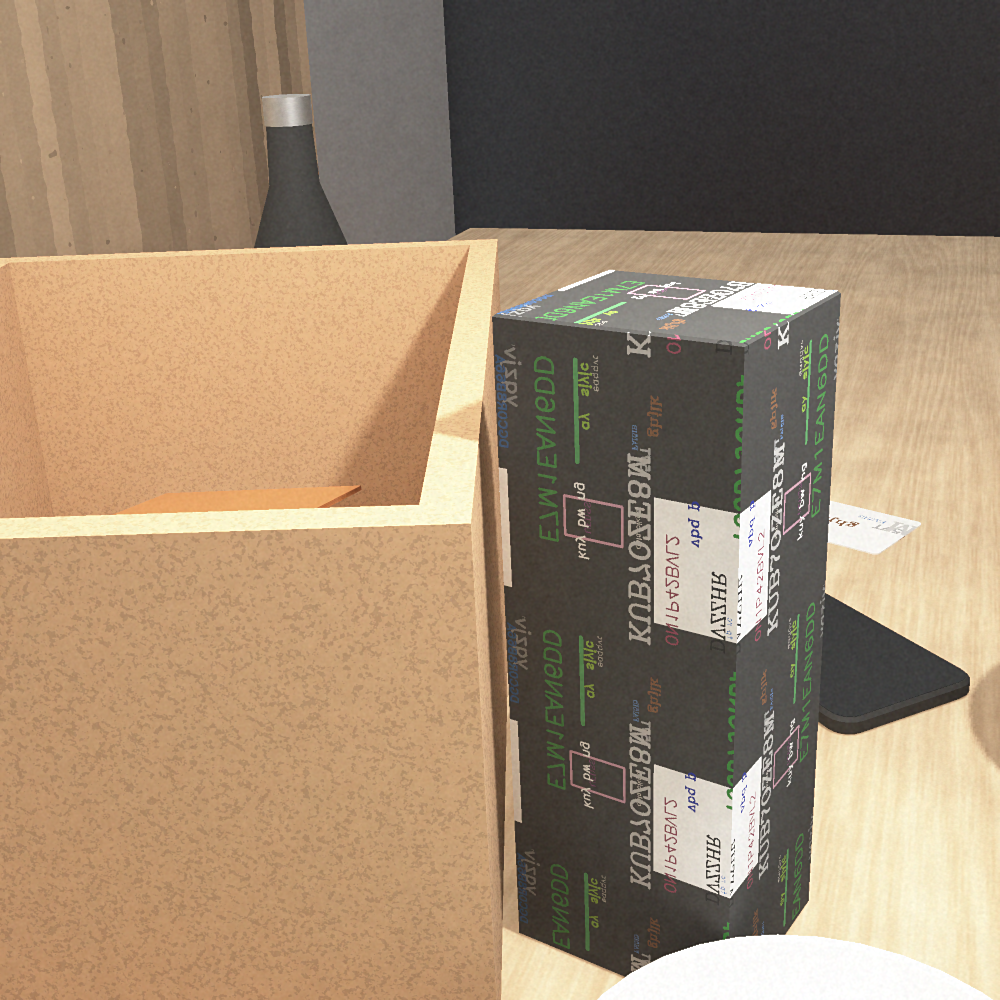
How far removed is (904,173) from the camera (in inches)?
110.37

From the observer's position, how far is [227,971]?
0.371 meters

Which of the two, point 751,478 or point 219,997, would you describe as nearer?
point 751,478

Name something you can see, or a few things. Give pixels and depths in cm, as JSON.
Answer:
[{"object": "box", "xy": [664, 605], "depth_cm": 35.9}]

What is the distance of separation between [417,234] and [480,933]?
3485 mm

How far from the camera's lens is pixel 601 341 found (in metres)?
0.343

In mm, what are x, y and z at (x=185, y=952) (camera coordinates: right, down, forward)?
(-88, 126, 369)

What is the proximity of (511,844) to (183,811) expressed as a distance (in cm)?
16.2

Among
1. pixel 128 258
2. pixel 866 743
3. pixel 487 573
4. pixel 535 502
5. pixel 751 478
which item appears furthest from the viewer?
pixel 128 258

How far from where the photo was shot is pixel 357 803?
35.0cm

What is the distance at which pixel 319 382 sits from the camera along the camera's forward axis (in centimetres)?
69.0

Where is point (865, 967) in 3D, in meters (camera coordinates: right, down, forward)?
(0.104, 0.133, 0.376)

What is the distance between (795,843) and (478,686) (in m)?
0.144

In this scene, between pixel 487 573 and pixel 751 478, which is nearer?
pixel 751 478

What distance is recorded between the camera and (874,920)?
43.5cm

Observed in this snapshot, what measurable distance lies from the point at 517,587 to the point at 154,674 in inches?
4.21

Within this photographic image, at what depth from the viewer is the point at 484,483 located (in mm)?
410

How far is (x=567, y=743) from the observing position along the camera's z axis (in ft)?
1.298
